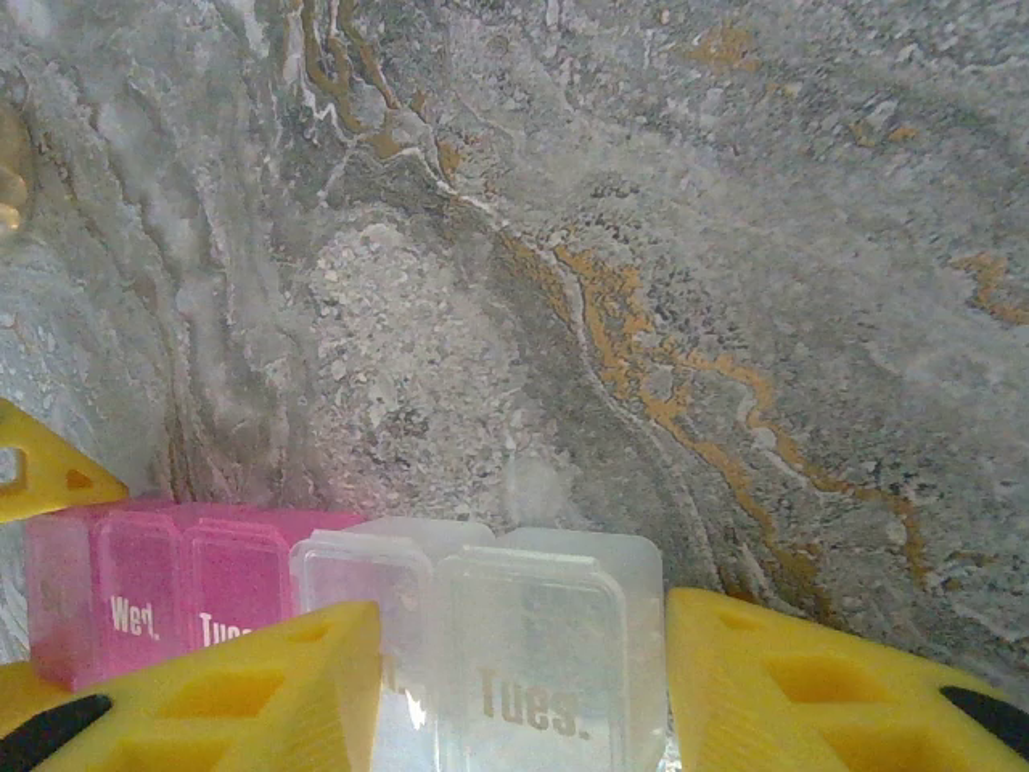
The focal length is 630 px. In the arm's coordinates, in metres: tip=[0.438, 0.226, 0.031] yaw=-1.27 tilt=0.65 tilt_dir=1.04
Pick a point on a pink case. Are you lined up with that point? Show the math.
Pink case: at (134, 583)
Going straight down, the gripper lands at: (523, 624)
Gap right in the image ≈ -0.083 m
Gap up in the image ≈ -0.001 m
Image right, in the arm's axes = (cos(yaw), sin(yaw)) = (cos(-1.27), sin(-1.27)) = (0.296, -0.955)
Image up, in the arm's axes = (-sin(yaw), cos(yaw)) = (0.955, 0.296)
Move = gap right × image right + gap up × image up = -0.083 × (0.296, -0.955) + (-0.001) × (0.955, 0.296) = (-0.026, 0.079) m
Goal = tip + move = (0.438, 0.226) + (-0.026, 0.079) = (0.412, 0.305) m
Length of the move = √((-0.026)² + 0.079²) = 0.083 m
Lined up (within 0.02 m)? 0.083 ≥ 0.02, so no
